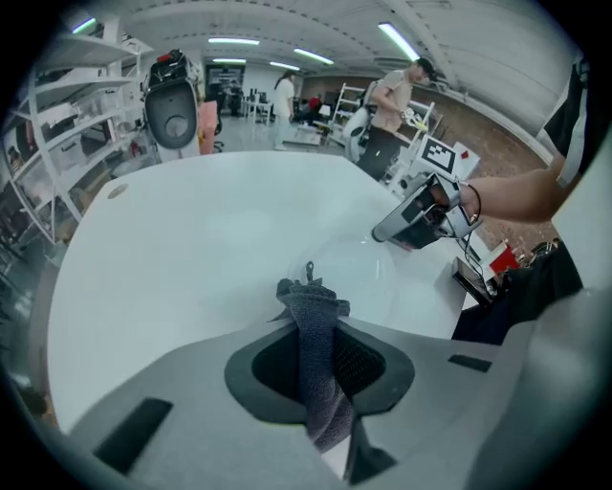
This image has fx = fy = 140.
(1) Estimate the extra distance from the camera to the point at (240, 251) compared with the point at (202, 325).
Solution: 64 millimeters
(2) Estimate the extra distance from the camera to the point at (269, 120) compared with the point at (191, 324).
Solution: 3982 millimeters
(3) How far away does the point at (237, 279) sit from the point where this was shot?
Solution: 155 millimeters
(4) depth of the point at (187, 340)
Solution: 101 millimeters
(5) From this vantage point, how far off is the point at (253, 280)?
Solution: 159 millimeters
